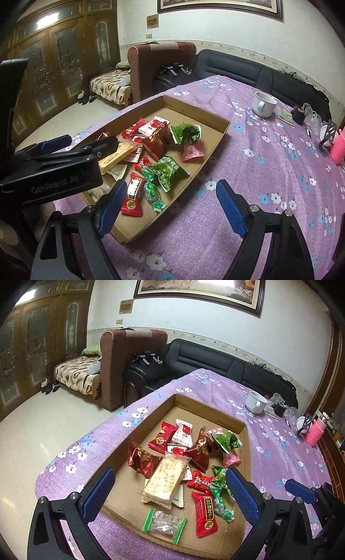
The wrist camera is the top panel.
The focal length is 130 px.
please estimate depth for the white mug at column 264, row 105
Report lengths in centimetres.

The depth is 32.9 centimetres.

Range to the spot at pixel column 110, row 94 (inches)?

I'd estimate 67.9 inches.

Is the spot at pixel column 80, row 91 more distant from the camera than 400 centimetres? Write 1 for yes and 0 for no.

0

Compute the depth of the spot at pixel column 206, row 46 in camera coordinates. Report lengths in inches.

That's 56.3 inches.

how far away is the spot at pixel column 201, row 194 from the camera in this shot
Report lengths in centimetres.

The depth is 19.8 centimetres.

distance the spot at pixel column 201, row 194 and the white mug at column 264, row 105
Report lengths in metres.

It's about 0.343 metres.

